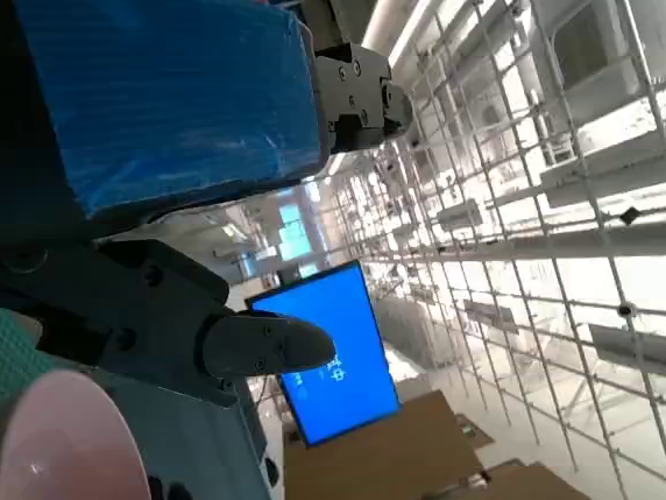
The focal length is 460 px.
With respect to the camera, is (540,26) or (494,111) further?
(494,111)

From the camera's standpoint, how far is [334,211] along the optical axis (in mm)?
6173

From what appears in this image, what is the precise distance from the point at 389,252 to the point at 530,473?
128.53 inches

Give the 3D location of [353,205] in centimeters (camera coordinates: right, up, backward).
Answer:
(27.7, 60.3, -627.5)

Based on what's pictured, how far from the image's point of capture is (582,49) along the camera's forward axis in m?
2.754

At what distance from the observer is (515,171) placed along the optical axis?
3.752m

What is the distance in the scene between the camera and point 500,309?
180.38 inches

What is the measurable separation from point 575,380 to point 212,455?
3711mm

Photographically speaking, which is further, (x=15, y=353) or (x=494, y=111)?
(x=494, y=111)

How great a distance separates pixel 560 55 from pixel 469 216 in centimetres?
182.3

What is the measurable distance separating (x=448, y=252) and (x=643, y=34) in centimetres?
297.9

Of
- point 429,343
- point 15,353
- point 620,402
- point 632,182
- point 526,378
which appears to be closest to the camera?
point 15,353

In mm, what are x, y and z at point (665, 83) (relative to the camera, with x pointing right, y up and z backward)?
(1701, 853, -2347)

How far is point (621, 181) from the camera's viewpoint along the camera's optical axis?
9.125 ft

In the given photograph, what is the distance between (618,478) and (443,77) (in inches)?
145.55

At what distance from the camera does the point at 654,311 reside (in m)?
2.853

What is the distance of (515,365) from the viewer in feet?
14.997

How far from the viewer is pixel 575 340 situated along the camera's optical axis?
11.812 ft

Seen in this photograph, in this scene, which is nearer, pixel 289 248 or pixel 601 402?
pixel 601 402

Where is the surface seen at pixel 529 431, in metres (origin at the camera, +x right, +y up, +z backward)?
(1.961, -1.816, -4.487)

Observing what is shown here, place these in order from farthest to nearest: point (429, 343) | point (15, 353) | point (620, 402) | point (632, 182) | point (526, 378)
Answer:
point (429, 343)
point (526, 378)
point (620, 402)
point (632, 182)
point (15, 353)

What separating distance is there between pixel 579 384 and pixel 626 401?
45.5cm

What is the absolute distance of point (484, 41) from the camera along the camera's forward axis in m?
3.592
